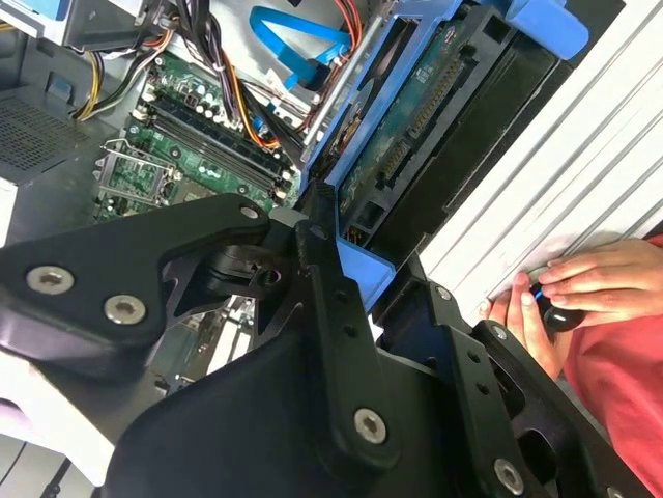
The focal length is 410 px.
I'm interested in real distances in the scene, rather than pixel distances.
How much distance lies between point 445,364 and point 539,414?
30 mm

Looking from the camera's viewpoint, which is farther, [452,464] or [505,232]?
[505,232]

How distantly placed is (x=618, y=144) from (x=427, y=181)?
0.404 m

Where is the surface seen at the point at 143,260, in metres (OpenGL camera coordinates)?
(-0.036, -0.003, -0.079)

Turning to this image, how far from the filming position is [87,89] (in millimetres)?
392

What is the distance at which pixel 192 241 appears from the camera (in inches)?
3.60

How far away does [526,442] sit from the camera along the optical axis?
0.101 metres

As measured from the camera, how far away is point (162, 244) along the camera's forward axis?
86 millimetres

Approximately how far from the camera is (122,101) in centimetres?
39.6

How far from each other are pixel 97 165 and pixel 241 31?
0.187 m

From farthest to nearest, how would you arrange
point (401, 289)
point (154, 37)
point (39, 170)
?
point (154, 37) → point (39, 170) → point (401, 289)

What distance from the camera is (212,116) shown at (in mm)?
387

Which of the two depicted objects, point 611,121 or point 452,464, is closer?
point 452,464

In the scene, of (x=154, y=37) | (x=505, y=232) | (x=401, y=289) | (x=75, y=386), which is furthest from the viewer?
(x=505, y=232)

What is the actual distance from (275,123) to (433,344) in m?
0.276

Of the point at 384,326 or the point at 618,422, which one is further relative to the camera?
the point at 618,422

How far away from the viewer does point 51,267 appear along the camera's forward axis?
0.069 metres

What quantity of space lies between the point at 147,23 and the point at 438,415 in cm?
32.9

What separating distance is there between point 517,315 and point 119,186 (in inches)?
18.28

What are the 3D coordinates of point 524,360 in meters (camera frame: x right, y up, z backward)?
(0.055, -0.032, -0.114)

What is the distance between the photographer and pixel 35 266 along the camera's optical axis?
67 millimetres

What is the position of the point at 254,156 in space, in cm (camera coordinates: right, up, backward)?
(-7.3, 8.6, -39.4)

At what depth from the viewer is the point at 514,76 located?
102 mm
